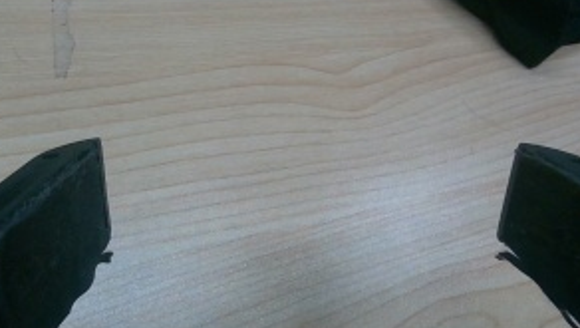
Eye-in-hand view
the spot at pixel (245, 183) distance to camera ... 0.153 m
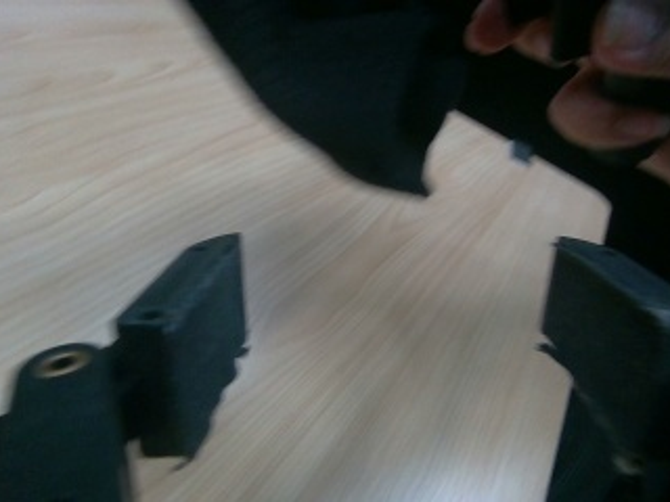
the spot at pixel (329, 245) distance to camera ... 0.253 m
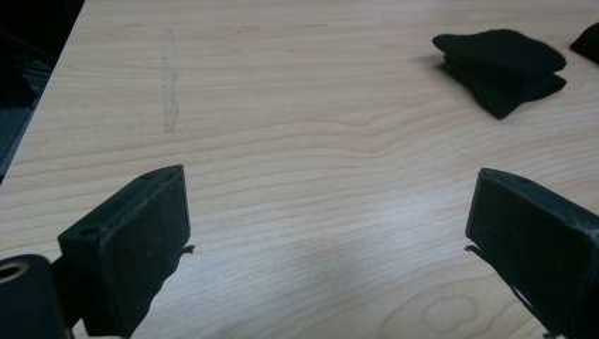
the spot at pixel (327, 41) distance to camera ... 0.290 m
